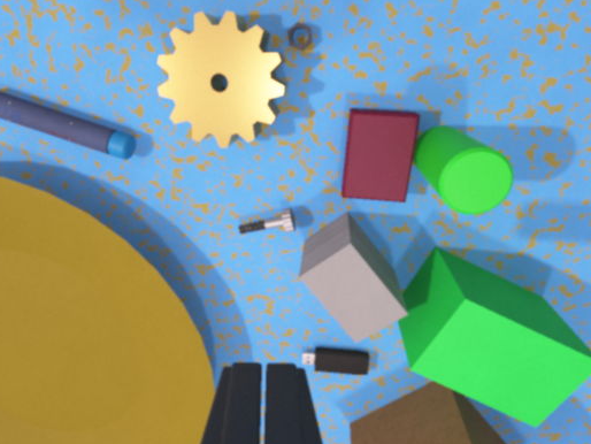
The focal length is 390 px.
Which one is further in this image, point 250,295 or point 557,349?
point 250,295

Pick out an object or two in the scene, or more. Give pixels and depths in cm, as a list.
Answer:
- gear (206, 84): 16.1 cm
- plug (338, 360): 22.3 cm
- block (351, 278): 16.8 cm
- nut (291, 36): 16.5 cm
- bolt (271, 223): 19.4 cm
- cylinder (462, 169): 13.3 cm

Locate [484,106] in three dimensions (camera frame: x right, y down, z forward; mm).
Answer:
(82, -50, 174)

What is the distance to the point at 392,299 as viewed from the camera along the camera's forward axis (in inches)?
6.68

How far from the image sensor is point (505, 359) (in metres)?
0.164

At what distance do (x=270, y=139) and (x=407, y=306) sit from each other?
10.6 cm

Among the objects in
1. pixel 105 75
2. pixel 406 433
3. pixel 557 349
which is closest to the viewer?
pixel 557 349

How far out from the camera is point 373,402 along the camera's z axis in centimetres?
24.1

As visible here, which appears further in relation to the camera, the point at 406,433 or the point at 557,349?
the point at 406,433

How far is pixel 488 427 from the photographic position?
23.1cm

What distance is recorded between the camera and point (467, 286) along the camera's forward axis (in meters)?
0.168

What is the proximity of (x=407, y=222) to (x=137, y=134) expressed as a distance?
14.1 cm

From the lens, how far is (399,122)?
165mm

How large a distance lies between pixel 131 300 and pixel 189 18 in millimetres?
149

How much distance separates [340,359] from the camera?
0.731 ft

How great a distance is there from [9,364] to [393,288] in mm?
252

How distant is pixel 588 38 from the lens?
16.1 cm

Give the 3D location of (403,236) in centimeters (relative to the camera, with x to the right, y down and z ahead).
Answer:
(5.4, 0.7, 19.9)
